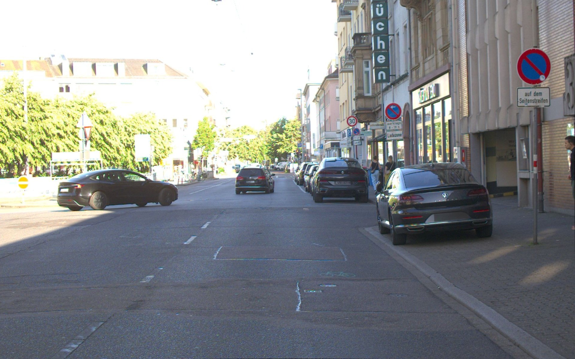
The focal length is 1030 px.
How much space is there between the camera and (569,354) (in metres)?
8.29

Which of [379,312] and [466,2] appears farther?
[466,2]

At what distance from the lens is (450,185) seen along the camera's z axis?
1798cm

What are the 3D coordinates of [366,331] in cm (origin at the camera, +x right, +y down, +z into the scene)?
(76, 145, 963)

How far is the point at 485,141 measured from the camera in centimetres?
3263

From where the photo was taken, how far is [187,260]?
16.1 meters

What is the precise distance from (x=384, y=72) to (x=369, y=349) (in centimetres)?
5392

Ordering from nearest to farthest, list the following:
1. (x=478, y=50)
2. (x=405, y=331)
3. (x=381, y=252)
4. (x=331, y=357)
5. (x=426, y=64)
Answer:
(x=331, y=357) < (x=405, y=331) < (x=381, y=252) < (x=478, y=50) < (x=426, y=64)

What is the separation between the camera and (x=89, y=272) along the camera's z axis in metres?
14.8

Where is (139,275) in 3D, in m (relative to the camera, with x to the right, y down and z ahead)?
(-2.02, 1.36, 14.17)

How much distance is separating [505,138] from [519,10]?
7744 millimetres

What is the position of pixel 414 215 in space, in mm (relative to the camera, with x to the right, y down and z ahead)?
(2261, 691, 17989)

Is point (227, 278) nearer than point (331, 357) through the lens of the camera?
No

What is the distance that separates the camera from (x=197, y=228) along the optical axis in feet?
78.9

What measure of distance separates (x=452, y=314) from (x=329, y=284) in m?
2.84

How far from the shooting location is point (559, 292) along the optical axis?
38.1 feet

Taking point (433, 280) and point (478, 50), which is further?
point (478, 50)

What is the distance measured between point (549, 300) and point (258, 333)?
3556mm

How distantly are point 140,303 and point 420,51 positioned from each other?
116 feet

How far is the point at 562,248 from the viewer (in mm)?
16340

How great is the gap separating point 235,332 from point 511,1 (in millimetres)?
20079

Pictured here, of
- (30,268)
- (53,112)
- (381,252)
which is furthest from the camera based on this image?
(53,112)

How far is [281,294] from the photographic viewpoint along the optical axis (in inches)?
480
